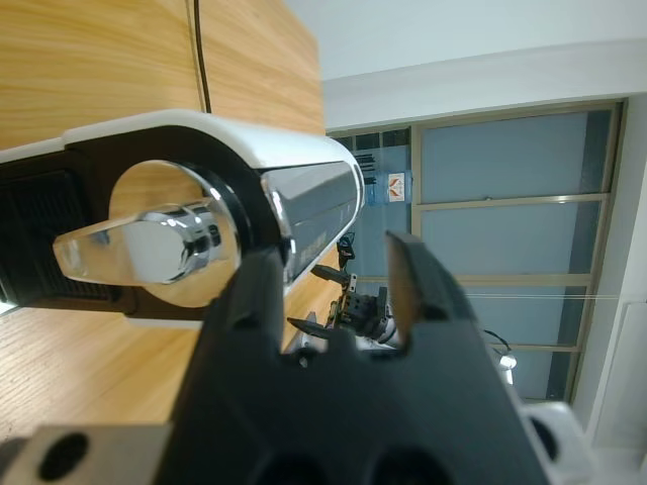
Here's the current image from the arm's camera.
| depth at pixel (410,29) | 1.8 metres |
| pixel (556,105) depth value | 2.2 metres |
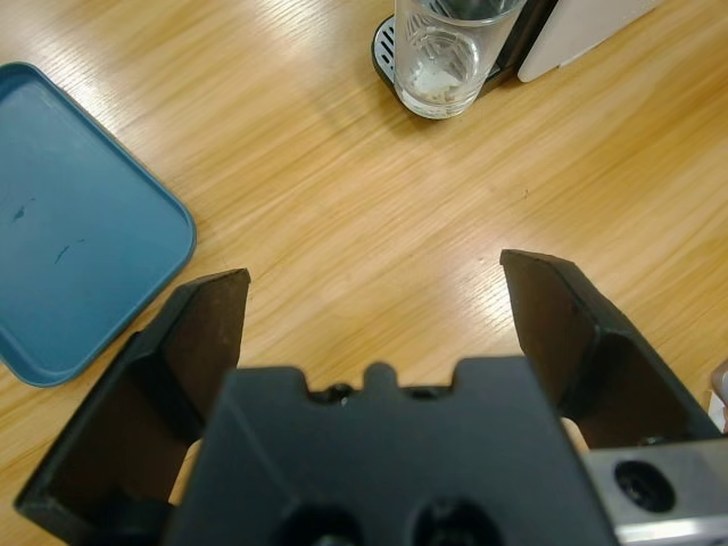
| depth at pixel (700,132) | 0.3 metres |
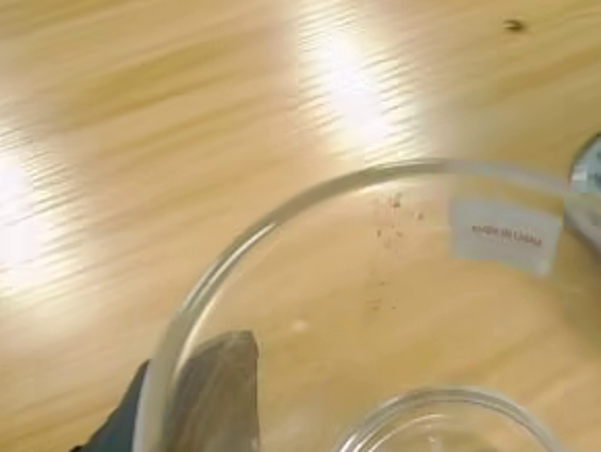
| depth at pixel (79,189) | 0.2 metres |
